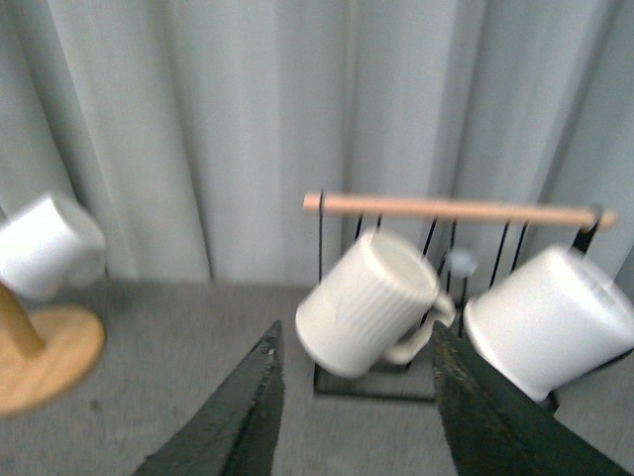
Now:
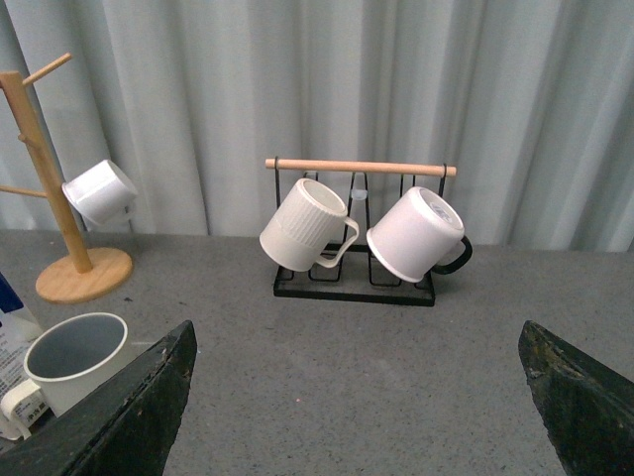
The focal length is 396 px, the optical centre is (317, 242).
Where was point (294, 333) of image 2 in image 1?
out of view
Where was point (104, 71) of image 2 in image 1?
[47, 53]
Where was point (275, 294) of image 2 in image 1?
[316, 393]
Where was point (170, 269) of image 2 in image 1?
[159, 344]
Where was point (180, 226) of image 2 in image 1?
[172, 270]
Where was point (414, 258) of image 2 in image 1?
[550, 366]
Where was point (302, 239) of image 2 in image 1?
[370, 335]
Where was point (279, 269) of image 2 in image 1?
hidden
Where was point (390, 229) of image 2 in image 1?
[513, 319]
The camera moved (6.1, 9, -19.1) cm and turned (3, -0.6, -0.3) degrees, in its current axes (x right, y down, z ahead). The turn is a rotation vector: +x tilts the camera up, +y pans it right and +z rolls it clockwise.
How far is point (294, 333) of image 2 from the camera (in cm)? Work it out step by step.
In image 1: out of view, so can't triangulate
Depth ≈ 49.0 cm
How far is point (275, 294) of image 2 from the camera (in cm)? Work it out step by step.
In image 1: (316, 393)
Lens distortion: small
Without the rotation = (316, 393) rotated by (-3, 0.6, 0.3) degrees = (319, 417)
Shift in y = 417 - 294 = 123 px
Pixels from centre = 417 - 242 = 175 px
Depth = (focal length × move down - pixels from centre × move ahead) / shift = (396 × 9 - 175 × (-19.1)) / 123 = (3564 - (-3342.5)) / 123 = 6906.5 / 123 = 56.2 cm
